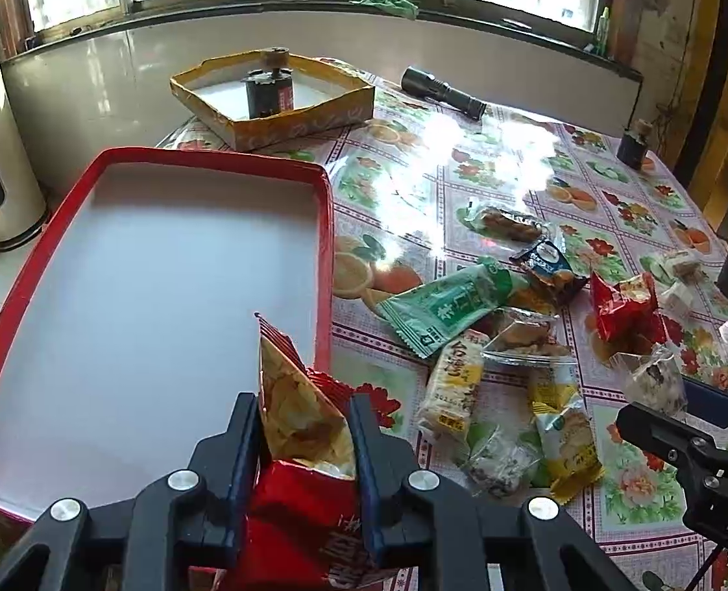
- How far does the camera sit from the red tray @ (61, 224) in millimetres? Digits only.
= 231
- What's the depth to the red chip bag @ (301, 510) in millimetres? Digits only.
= 92
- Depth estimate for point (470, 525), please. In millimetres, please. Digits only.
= 66
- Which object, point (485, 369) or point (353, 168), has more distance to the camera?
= point (353, 168)
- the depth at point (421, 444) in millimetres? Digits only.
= 231
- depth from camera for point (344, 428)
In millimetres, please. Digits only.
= 107
